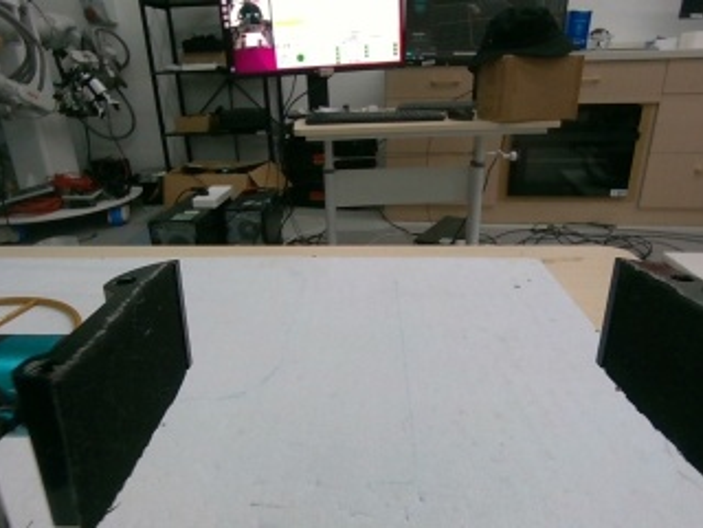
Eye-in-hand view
more distant of the surface at column 168, row 467 / the surface at column 82, row 93 = the surface at column 82, row 93
range to the surface at column 222, row 427 = 22.5 cm
point-to-point distance the surface at column 277, row 304–the surface at column 222, row 427 = 13.0 cm
spatial distance the surface at column 651, row 82 to the surface at column 82, row 93 = 296.3 cm
camera depth of the surface at column 135, row 106 = 315.0 cm
the surface at column 686, row 394 camera distance = 7.8 cm
line length the surface at column 168, row 467 to the surface at column 135, row 106 = 344.5 cm
more remote of the surface at column 277, row 304 and the surface at column 651, row 82 = the surface at column 651, row 82
